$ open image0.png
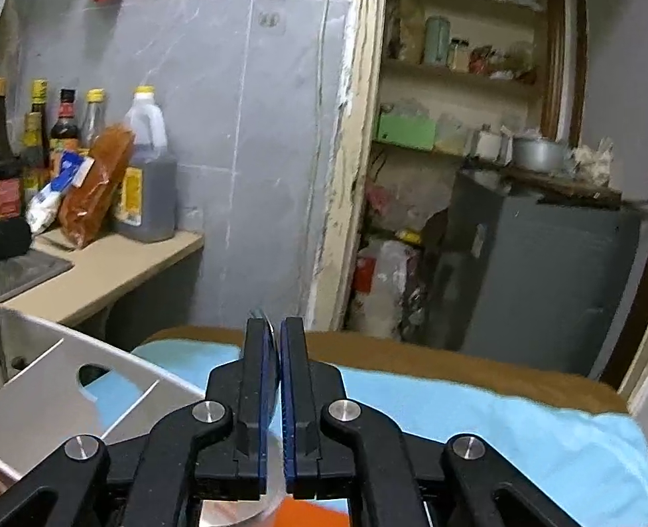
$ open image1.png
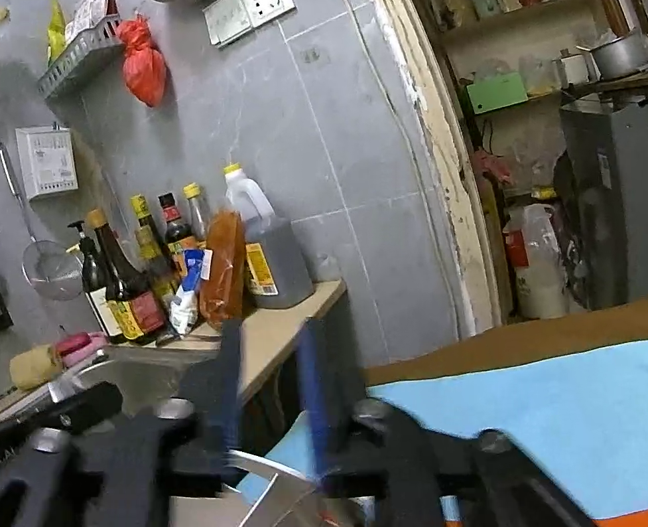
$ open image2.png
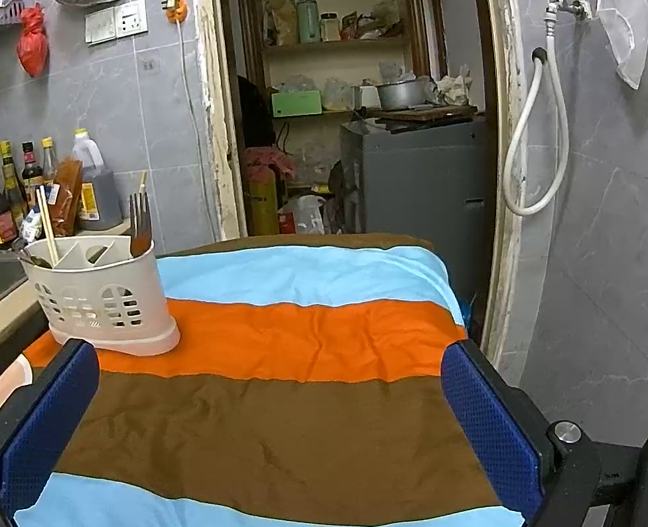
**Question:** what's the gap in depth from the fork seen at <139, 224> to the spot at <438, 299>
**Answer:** 177 mm.

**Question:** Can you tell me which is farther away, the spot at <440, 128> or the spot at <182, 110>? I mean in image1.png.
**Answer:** The spot at <182, 110>.

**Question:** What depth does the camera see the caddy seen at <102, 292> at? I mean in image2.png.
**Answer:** 397 mm.

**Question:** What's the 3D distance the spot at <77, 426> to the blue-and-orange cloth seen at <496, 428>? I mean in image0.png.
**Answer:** 316 mm.

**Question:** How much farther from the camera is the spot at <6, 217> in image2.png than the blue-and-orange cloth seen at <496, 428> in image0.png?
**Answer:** 462 mm.

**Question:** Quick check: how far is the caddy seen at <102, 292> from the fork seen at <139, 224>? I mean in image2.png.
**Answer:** 94 mm.

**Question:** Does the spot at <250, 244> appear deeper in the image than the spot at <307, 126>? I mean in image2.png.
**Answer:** No.

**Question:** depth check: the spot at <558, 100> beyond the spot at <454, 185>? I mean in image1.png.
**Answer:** Yes.

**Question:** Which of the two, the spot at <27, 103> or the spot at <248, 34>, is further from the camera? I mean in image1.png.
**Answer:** The spot at <27, 103>.

